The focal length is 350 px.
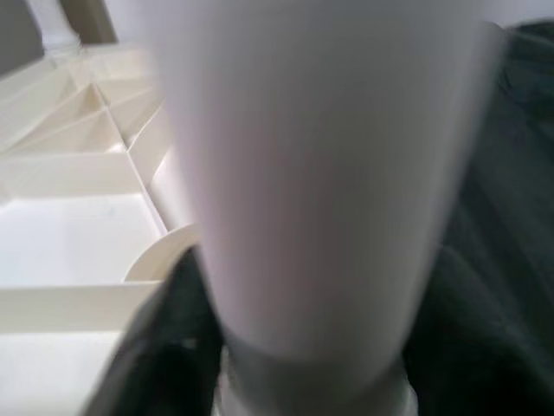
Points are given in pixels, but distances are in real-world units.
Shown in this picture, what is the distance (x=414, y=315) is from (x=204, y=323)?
0.114 feet

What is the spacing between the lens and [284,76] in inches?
1.71

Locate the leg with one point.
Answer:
(320, 172)

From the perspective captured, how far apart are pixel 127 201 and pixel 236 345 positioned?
8.04 inches

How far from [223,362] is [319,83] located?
0.051 m

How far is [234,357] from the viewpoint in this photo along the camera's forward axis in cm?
6.3

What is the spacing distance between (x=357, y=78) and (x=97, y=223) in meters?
0.222

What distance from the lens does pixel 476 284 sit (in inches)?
2.40

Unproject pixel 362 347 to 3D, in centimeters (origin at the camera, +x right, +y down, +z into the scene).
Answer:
(1.3, 2.3, 5.5)

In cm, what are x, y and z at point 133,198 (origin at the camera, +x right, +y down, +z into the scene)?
(-9.9, -0.3, 24.2)

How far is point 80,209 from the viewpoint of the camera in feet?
0.773

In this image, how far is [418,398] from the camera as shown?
62mm

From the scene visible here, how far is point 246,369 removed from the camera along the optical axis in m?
0.062

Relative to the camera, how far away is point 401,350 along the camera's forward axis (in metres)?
0.060

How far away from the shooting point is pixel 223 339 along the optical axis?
6.3 centimetres
